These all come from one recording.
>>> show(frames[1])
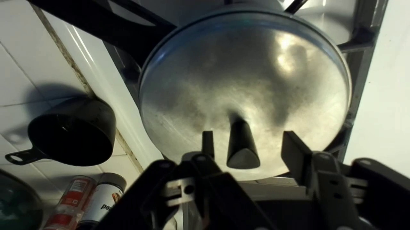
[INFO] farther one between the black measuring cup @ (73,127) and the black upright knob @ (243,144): The black measuring cup.
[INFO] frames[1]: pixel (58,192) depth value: 44.0 cm.
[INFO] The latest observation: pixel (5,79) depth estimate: 27.6 cm.
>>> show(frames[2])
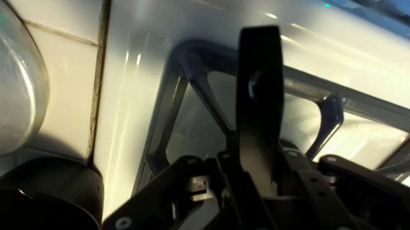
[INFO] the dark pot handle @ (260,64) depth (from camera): 10.7 cm.
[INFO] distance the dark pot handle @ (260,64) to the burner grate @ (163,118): 11.3 cm.
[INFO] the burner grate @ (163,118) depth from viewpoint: 19.8 cm.
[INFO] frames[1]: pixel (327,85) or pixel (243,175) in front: Pixel (327,85).
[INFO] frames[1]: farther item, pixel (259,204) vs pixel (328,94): Pixel (328,94).
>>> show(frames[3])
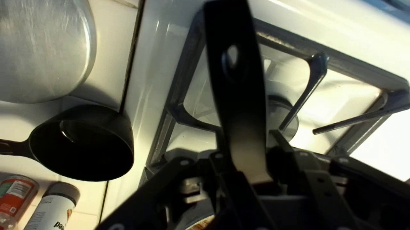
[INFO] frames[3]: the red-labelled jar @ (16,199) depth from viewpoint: 29.9 cm.
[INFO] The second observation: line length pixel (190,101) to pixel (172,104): 1.9 cm.
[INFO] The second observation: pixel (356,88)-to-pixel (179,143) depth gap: 5.2 cm.
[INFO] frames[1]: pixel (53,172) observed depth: 39.8 cm.
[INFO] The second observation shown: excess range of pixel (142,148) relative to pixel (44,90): 5.2 cm.
